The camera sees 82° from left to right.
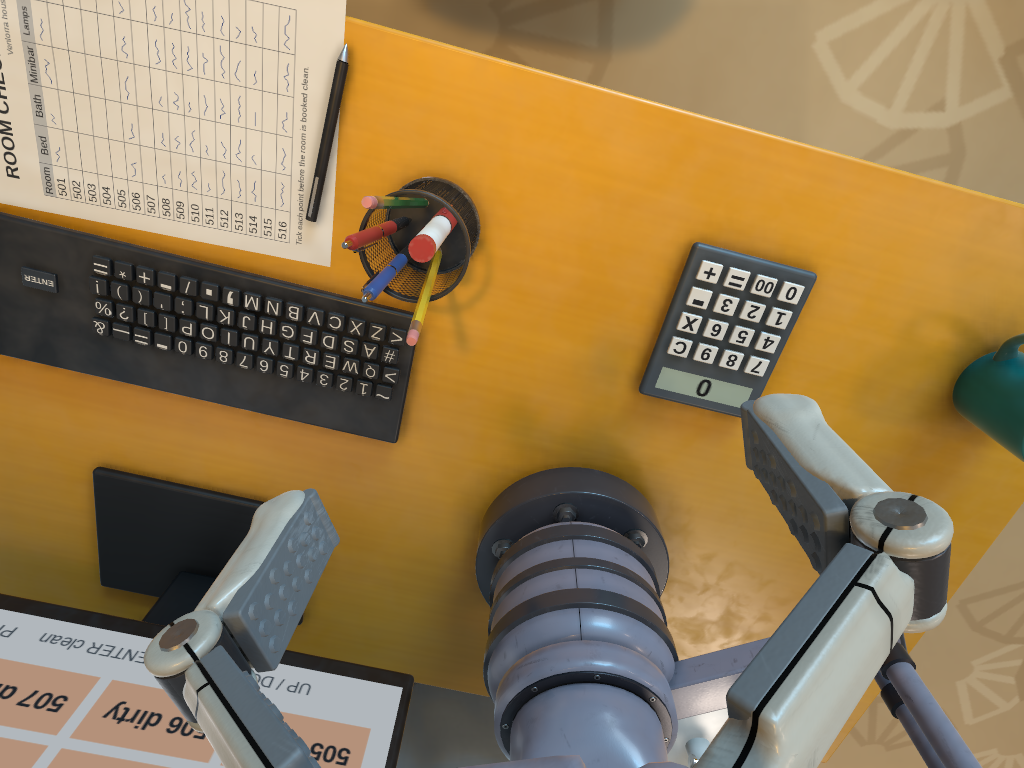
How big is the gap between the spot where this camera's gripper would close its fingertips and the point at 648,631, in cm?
39.9

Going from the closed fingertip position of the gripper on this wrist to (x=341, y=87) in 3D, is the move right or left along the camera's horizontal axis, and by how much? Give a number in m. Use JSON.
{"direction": "left", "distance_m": 0.138}

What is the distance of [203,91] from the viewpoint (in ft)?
1.554

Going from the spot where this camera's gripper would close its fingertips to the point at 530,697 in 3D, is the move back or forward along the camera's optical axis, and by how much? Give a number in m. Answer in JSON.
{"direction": "forward", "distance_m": 0.311}

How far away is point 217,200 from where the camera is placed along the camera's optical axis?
51.0 cm

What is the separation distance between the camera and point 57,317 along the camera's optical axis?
54.4cm

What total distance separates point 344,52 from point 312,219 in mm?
133

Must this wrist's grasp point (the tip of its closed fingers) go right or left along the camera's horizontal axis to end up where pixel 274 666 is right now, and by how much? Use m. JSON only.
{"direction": "left", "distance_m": 0.046}

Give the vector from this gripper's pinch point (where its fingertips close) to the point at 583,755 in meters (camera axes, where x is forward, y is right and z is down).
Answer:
(0.265, 0.045, 0.231)

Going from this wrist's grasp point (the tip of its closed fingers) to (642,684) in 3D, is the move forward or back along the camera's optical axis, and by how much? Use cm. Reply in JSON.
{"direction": "forward", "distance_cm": 30.4}

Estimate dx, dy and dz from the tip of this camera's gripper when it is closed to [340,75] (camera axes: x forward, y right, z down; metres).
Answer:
(0.329, -0.137, -0.261)

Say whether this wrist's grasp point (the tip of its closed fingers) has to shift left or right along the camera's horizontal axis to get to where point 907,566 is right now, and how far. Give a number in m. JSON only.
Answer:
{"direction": "right", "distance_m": 0.049}

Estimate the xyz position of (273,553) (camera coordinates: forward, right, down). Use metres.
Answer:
(0.112, -0.046, 0.032)

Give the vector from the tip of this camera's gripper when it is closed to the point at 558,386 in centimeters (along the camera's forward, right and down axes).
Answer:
(44.7, 4.3, -1.7)

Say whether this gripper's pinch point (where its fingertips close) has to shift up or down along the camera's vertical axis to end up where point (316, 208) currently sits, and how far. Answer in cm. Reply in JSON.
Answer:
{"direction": "up", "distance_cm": 17.0}

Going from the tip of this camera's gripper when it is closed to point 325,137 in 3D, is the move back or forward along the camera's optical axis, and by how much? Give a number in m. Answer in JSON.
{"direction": "forward", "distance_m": 0.349}

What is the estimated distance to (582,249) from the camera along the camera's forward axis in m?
0.518

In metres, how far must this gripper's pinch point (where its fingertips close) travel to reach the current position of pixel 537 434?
0.472
